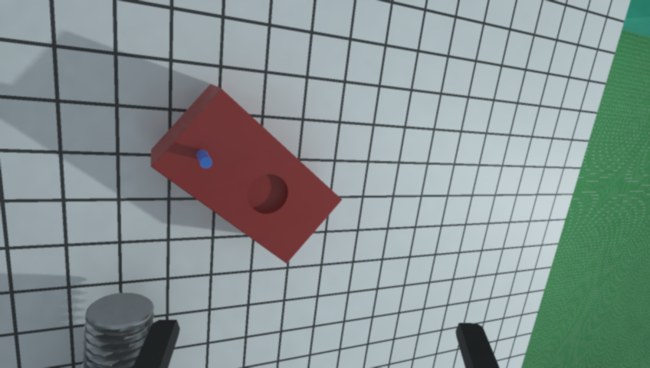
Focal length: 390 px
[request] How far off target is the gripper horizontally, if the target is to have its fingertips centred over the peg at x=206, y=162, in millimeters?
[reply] 53
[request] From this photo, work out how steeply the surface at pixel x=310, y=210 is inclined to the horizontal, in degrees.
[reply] 0
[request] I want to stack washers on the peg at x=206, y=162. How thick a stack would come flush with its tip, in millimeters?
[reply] 13
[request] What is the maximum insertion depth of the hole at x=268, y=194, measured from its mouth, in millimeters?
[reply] 4
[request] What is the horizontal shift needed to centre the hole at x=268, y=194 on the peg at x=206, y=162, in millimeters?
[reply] 32
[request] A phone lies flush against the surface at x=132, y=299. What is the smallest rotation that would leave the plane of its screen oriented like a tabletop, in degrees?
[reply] 90
